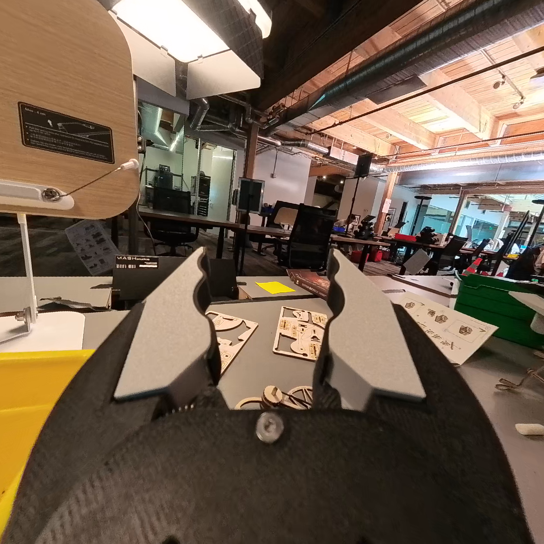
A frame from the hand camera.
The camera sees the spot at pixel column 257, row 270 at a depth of 351 centimeters.
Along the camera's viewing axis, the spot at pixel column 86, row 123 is 24 centimeters out.
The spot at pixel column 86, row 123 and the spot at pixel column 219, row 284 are 36 centimeters apart.
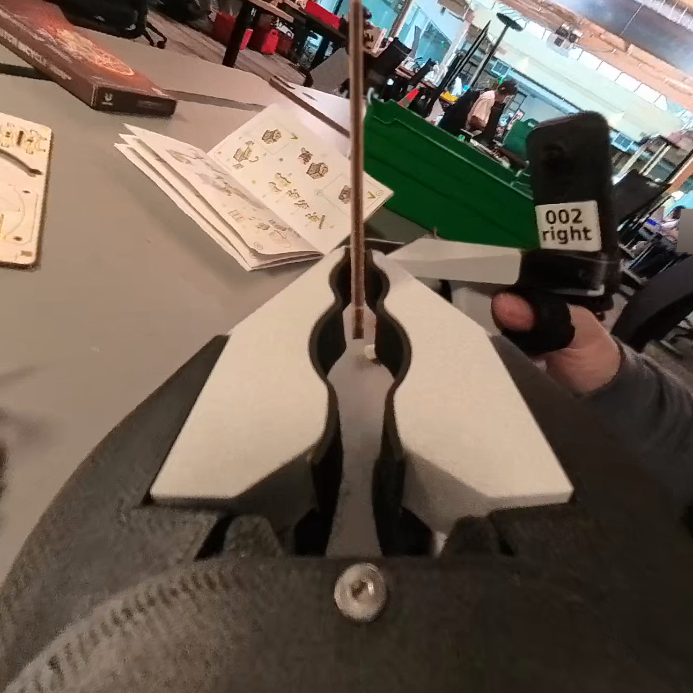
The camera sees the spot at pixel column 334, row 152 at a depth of 39 centimeters.
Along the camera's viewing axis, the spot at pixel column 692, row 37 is 439 centimeters out.
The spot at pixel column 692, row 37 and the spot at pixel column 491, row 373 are 686 centimeters apart.
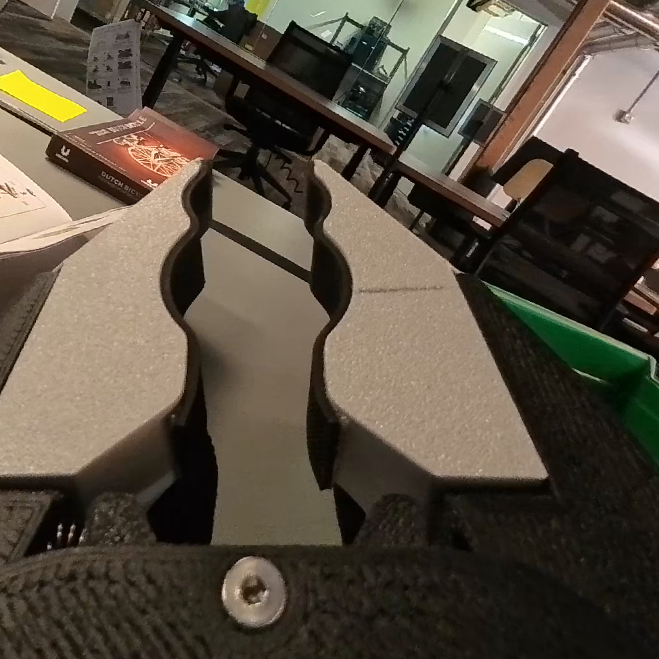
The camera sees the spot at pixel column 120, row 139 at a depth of 42 centimeters.
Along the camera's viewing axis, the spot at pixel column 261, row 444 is 26 centimeters out.
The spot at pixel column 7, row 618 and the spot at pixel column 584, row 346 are 33 centimeters apart.
